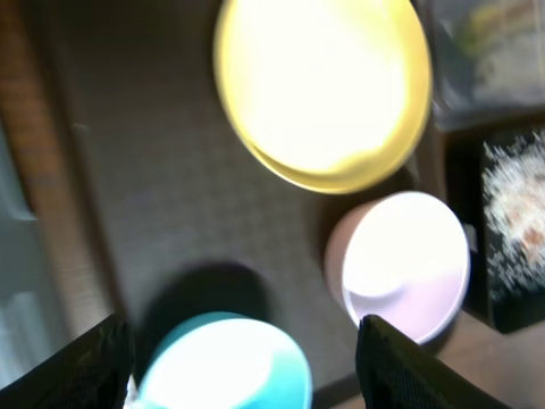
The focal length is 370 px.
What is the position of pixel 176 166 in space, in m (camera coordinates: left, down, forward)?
(0.069, -0.027, 0.261)

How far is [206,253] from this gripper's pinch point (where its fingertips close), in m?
0.184

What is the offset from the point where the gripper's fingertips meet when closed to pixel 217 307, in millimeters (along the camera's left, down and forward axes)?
(33, 45, 186)

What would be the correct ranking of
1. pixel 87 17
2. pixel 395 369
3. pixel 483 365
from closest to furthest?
pixel 395 369 < pixel 87 17 < pixel 483 365

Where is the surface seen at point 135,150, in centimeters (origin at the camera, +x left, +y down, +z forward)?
(9.5, -3.7, 24.9)

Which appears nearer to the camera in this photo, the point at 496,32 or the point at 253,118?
the point at 253,118

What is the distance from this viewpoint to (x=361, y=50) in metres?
0.313

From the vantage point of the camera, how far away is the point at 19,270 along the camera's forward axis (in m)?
0.179

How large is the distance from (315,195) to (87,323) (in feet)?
0.641

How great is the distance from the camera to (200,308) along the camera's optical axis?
27.5 cm

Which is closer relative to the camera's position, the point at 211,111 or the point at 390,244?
the point at 211,111

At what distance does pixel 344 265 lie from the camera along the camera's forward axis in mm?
279

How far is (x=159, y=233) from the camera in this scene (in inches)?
10.20

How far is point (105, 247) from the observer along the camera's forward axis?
24.5 cm

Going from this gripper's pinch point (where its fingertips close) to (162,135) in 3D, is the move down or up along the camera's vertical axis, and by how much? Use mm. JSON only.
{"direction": "up", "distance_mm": 83}

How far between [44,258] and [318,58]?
248 millimetres

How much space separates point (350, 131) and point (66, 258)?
9.38 inches

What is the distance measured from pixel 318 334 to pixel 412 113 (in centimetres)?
20.6

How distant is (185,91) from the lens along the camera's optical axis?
260 mm

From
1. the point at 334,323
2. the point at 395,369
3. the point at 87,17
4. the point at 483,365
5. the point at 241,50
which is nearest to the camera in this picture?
the point at 395,369

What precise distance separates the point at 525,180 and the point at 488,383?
0.219 metres

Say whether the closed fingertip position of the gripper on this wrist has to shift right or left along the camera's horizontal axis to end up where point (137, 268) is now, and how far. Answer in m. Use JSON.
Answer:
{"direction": "left", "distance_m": 0.086}

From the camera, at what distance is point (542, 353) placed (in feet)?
1.454

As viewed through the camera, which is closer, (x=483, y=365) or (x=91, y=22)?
(x=91, y=22)

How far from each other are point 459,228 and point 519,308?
0.163 m

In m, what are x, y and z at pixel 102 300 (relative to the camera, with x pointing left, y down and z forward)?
(0.118, 0.067, 0.246)

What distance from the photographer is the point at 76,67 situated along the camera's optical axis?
0.755 ft
